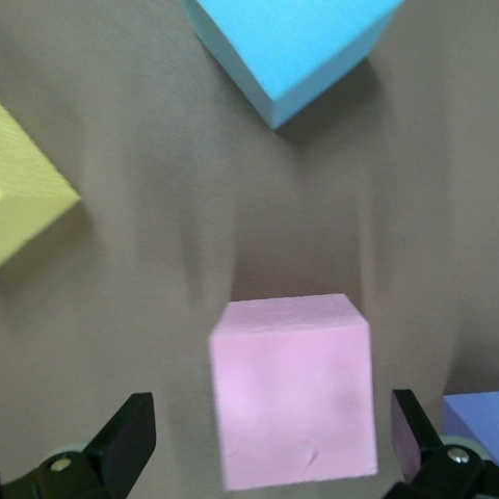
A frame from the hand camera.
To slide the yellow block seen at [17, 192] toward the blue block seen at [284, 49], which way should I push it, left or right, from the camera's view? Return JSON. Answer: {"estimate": "right"}
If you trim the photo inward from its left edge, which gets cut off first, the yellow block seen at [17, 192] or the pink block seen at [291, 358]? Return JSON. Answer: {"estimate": "the yellow block"}
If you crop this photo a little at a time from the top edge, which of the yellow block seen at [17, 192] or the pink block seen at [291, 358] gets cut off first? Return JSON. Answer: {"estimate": "the yellow block"}
